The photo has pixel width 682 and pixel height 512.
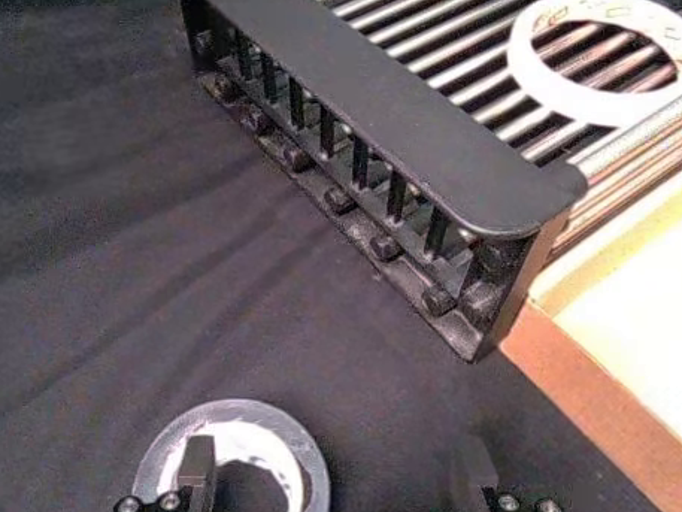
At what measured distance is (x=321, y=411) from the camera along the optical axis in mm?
209

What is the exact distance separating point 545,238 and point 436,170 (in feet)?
0.115

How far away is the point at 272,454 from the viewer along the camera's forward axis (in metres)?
0.186

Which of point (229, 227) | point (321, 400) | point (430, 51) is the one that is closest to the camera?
point (321, 400)

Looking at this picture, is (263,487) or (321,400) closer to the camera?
(263,487)

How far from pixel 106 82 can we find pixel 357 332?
0.686ft

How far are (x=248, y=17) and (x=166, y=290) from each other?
111 mm

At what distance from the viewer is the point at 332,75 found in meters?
0.186

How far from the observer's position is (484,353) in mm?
217

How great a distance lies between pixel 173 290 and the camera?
0.241m

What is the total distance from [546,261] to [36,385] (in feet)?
0.626

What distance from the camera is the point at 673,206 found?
230 millimetres

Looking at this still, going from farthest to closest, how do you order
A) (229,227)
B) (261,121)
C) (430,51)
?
(430,51) → (261,121) → (229,227)

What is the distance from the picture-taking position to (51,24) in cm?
36.0

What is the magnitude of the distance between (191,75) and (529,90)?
0.179 metres

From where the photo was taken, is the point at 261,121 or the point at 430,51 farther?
the point at 430,51

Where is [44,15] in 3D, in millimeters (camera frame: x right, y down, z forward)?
(-188, -152, 366)

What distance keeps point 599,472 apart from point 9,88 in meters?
0.343

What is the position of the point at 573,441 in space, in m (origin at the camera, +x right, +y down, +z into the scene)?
(0.080, 0.064, 0.203)

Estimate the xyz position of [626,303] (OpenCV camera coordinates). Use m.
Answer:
(0.111, 0.019, 0.233)

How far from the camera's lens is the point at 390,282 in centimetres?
24.2

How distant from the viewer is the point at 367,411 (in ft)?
0.687

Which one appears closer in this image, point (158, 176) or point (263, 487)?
point (263, 487)
